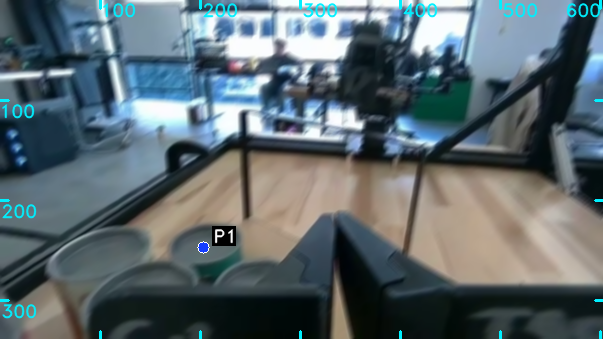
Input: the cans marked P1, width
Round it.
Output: 6 centimetres
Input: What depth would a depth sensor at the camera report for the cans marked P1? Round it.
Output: 28 centimetres
